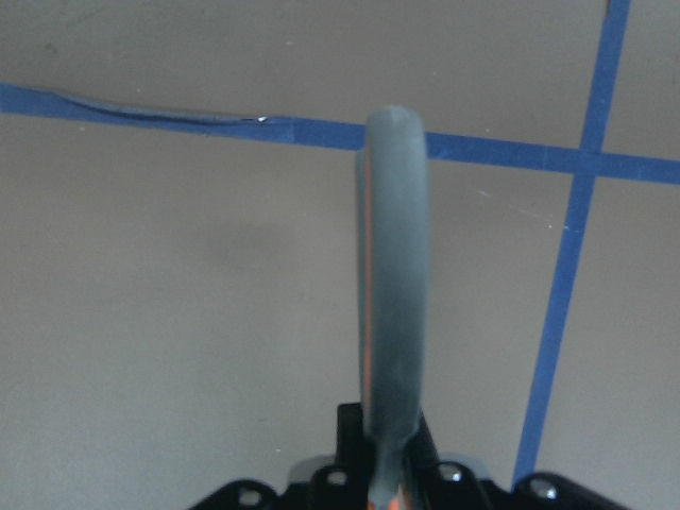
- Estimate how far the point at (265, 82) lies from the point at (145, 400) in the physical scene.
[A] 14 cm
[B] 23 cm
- A
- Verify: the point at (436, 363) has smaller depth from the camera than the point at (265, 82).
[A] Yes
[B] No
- B
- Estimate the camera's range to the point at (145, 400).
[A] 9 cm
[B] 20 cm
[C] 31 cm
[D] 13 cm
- B
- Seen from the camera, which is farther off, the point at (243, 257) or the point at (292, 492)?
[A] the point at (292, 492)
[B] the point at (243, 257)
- B
